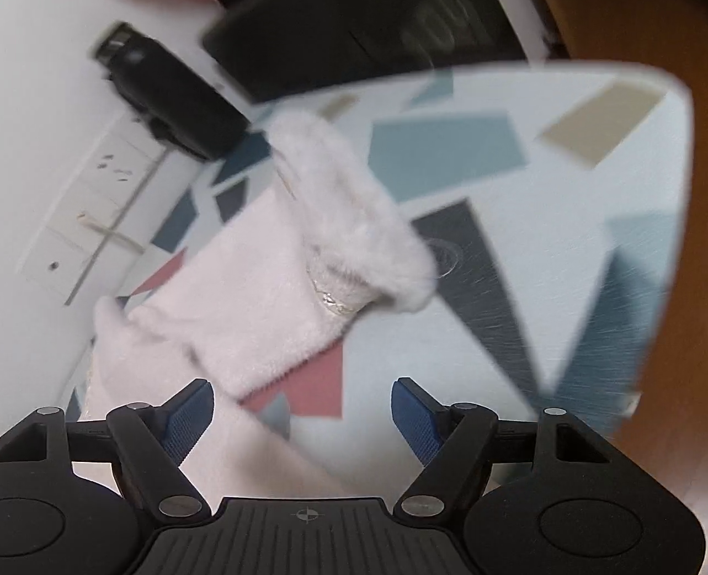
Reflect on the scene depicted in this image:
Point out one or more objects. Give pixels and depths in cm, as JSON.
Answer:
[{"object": "black bottle", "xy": [168, 96], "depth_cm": 46.9}, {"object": "black cabinet", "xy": [366, 3], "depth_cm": 35.4}]

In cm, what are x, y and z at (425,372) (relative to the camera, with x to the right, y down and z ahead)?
(4.0, 4.6, 22.3)

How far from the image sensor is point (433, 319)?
0.779 feet

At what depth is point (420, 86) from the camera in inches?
14.33

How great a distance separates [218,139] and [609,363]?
536mm

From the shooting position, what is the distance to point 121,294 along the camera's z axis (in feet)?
1.805

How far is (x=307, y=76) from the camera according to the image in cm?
50.5

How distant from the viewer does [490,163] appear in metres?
0.266

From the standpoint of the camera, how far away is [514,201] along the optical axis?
0.240 m

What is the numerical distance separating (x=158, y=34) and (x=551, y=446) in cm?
67.0

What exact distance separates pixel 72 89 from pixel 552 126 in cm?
58.4

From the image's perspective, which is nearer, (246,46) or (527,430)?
(527,430)

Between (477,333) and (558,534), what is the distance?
0.558 feet

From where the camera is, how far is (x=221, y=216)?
468mm

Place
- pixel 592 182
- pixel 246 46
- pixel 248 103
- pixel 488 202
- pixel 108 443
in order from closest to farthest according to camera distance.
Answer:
pixel 108 443 → pixel 592 182 → pixel 488 202 → pixel 246 46 → pixel 248 103

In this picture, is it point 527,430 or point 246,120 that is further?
point 246,120

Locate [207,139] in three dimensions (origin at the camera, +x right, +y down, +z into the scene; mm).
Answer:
(-201, -208, 530)

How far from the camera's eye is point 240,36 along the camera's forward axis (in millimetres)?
478
